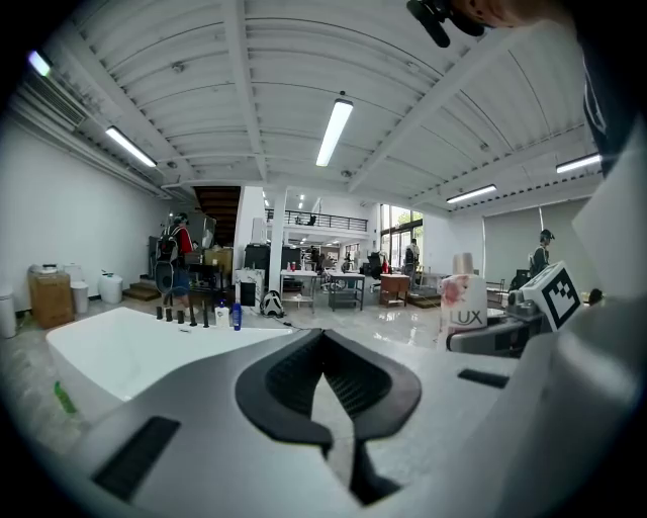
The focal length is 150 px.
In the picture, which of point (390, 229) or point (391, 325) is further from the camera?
point (390, 229)

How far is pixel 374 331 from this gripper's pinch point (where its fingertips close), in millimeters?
2533

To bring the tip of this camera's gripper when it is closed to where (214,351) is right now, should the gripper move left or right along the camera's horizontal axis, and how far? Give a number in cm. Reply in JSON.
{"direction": "left", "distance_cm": 55.7}

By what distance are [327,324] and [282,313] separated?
2.759ft

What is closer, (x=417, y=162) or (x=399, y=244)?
(x=417, y=162)

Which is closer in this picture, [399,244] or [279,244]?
[279,244]

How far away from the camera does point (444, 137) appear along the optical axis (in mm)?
1477

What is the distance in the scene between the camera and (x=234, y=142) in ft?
6.156

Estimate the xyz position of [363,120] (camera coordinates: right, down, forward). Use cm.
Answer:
(52.1, -177.8, 155.7)

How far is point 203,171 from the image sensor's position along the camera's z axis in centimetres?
254.7

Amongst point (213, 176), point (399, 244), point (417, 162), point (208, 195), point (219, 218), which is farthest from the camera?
point (399, 244)

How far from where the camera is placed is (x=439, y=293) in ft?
13.048

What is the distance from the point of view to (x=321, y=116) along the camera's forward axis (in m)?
1.545

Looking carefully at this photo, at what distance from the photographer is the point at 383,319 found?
2.695 meters

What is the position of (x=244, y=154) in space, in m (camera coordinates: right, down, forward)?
(-1.237, -1.607, 1.952)

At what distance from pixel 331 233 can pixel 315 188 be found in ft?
6.950

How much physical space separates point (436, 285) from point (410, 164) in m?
3.956

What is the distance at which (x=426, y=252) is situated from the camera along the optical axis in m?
5.009

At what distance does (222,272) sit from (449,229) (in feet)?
21.536

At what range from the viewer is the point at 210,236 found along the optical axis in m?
3.181

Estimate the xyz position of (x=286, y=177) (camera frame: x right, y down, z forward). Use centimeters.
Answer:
(-80.1, -173.4, 304.6)

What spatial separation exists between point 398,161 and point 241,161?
115.88 inches

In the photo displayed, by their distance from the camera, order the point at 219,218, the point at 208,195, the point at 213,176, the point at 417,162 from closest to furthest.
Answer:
the point at 417,162 → the point at 213,176 → the point at 208,195 → the point at 219,218

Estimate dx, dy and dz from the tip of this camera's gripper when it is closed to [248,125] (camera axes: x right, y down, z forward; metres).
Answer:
(-0.962, -1.720, 1.346)

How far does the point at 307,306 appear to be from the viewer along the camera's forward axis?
10.718 ft

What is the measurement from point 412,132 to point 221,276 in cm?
406.6

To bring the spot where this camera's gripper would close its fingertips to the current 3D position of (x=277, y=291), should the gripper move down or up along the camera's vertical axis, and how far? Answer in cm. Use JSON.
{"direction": "down", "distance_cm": 66.7}
